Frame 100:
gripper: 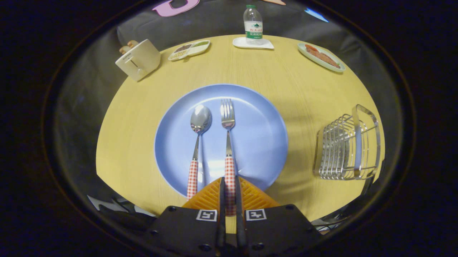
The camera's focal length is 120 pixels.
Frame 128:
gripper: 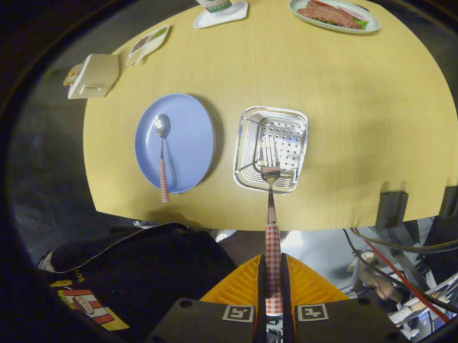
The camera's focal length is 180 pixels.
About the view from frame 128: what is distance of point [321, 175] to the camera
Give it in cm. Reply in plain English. Point [321, 175] sits about 26.8 cm away.
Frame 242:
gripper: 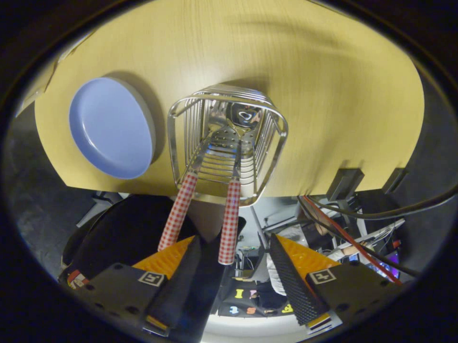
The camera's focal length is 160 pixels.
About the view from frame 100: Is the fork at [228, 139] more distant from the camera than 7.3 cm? Yep
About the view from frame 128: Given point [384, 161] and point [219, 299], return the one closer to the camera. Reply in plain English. Point [219, 299], by the look of it.
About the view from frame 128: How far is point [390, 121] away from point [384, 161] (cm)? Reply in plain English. Approximately 9.0 cm.
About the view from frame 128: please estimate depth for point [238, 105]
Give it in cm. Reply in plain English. Around 28.9 cm.
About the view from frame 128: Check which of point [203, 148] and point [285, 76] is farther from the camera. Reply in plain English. Looks like point [203, 148].
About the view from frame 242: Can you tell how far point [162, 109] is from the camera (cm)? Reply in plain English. It's roughly 19.3 cm from the lens.
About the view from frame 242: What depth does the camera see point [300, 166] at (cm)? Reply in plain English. The camera is 25.4 cm from point [300, 166].
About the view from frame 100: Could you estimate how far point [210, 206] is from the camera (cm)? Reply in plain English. Approximately 8.1 cm.
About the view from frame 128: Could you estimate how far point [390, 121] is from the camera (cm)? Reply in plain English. Estimated at 20.5 cm.
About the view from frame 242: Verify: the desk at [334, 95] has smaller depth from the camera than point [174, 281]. Nope
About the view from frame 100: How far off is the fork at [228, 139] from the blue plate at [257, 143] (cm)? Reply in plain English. Approximately 4.5 cm.
